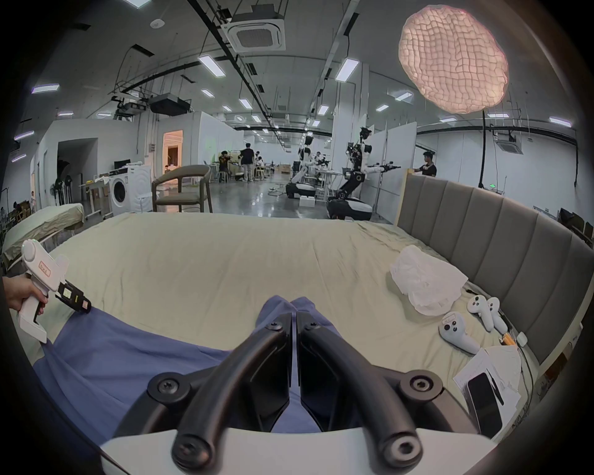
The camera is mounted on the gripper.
In this image, the depth of point column 270, row 149 is roughly 7.09 metres.
Point column 296, row 272 is at a depth of 0.49 metres.
From the lens, point column 265, row 216 is about 2.70 metres away.
The distance separating point column 383, row 187 and point column 180, row 158 is roughly 7.75 metres.
The camera is separated from point column 233, row 328 by 0.29 metres.
Point column 383, row 187 has a depth from the camera of 3.07 metres.
